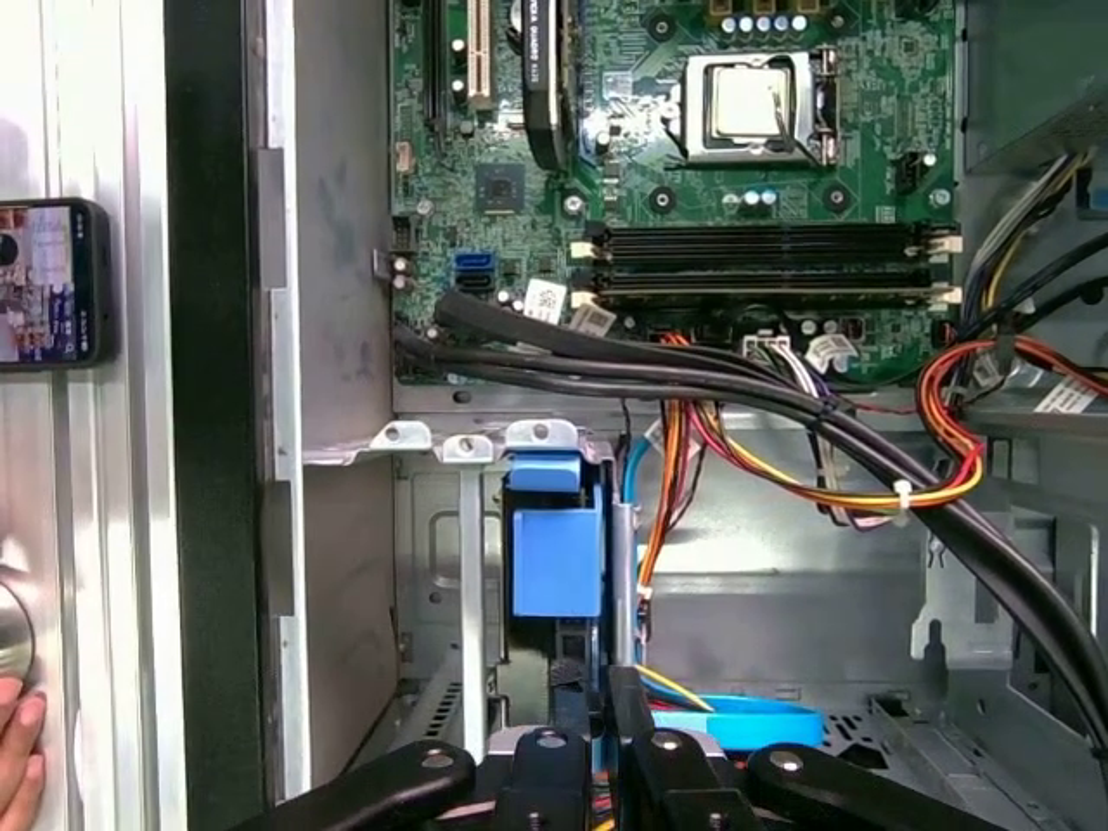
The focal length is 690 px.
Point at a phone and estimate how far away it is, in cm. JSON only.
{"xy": [56, 241], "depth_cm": 32.1}
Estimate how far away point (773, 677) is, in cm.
32.2
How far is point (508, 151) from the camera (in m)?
0.303
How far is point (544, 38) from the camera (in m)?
0.231
